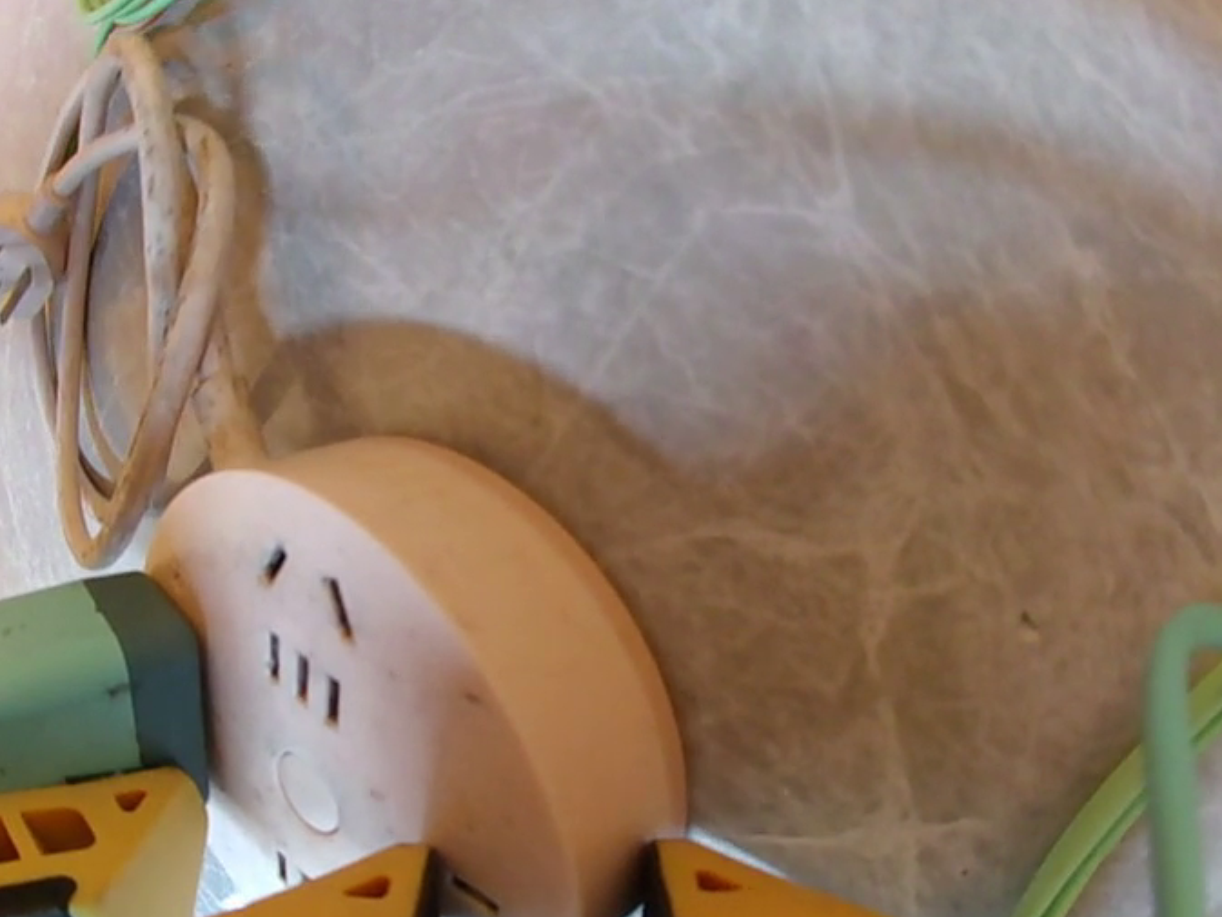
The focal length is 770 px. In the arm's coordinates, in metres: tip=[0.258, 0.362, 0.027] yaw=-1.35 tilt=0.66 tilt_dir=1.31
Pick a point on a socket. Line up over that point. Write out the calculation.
Socket: at (425, 652)
Where the gripper would land: (556, 846)
Offset right in the picture ≈ -0.011 m
Offset up in the picture ≈ 0.029 m
Picture right, in the arm's axes = (cos(yaw), sin(yaw)) = (cos(-1.35), sin(-1.35)) = (0.219, -0.976)
Picture up, in the arm's axes = (-sin(yaw), cos(yaw)) = (0.976, 0.219)
Move = offset right * picture right + offset up * picture up = -0.011 * (0.219, -0.976) + 0.029 * (0.976, 0.219) = (0.026, 0.017) m
Target = tip + move = (0.258, 0.362) + (0.026, 0.017) = (0.284, 0.379) m
Distance to move = sqrt(0.026^2 + 0.017^2) = 0.031 m
Lined up to begin with (within 0.02 m)? 0.031 >= 0.02, so no
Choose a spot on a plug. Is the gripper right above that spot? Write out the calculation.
Plug: at (62, 681)
Where the gripper would land: (556, 846)
Offset right in the picture ≈ -0.060 m
Offset up in the picture ≈ 0.017 m
Picture right, in the arm's axes = (cos(yaw), sin(yaw)) = (cos(-1.35), sin(-1.35)) = (0.219, -0.976)
Picture up, in the arm's axes = (-sin(yaw), cos(yaw)) = (0.976, 0.219)
Move = offset right * picture right + offset up * picture up = -0.060 * (0.219, -0.976) + 0.017 * (0.976, 0.219) = (0.003, 0.062) m
Target = tip + move = (0.258, 0.362) + (0.003, 0.062) = (0.261, 0.424) m
Distance to move = sqrt(0.003^2 + 0.062^2) = 0.062 m
Lined up (within 0.02 m)? 0.062 >= 0.02, so no
